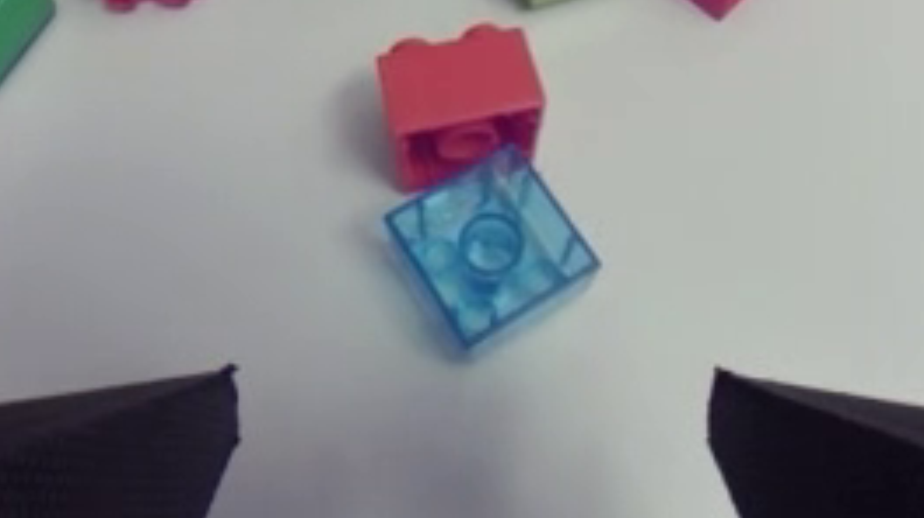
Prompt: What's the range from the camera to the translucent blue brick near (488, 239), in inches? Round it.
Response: 6 inches

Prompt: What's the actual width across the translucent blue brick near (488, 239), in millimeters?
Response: 31 millimeters

